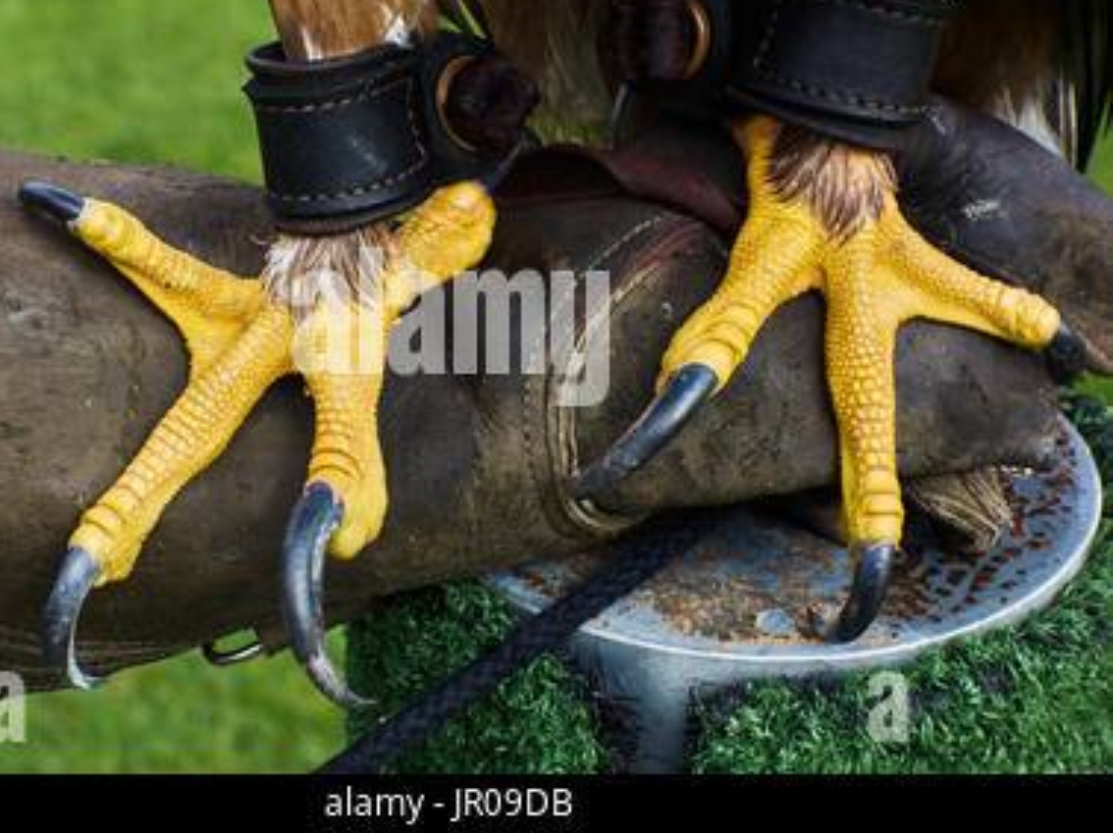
the leather jess strap at pixel 778,42 distance from lens = 0.353 meters
